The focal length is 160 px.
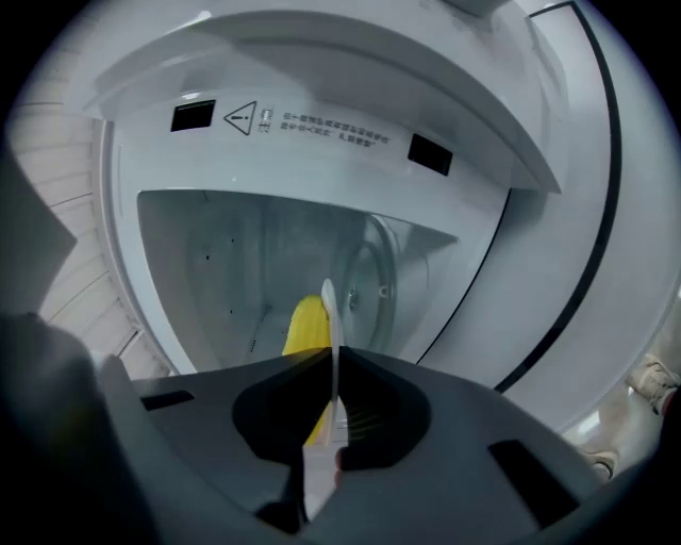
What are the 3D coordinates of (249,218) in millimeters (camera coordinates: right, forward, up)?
(-163, 258, 92)

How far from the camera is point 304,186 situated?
63mm

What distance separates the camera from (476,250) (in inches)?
3.32

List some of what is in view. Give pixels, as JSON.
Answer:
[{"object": "corn", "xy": [305, 325]}]

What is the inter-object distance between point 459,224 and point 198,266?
0.250 meters

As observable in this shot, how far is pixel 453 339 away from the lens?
0.371 ft

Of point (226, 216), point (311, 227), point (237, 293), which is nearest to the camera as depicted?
point (226, 216)

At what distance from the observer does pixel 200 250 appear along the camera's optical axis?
0.157 metres

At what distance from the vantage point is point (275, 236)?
0.315 metres

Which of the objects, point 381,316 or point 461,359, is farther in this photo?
point 381,316

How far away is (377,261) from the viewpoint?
0.581 feet

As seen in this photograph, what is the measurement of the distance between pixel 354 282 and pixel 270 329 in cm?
22.9

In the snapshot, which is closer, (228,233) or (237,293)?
(228,233)

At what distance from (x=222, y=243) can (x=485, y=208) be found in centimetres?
28.7

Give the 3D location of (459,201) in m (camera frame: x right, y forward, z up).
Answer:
(0.062, 0.069, 0.036)

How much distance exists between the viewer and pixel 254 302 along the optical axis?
1.071ft

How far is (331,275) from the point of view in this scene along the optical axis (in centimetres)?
35.2

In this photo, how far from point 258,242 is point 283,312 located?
0.612 ft
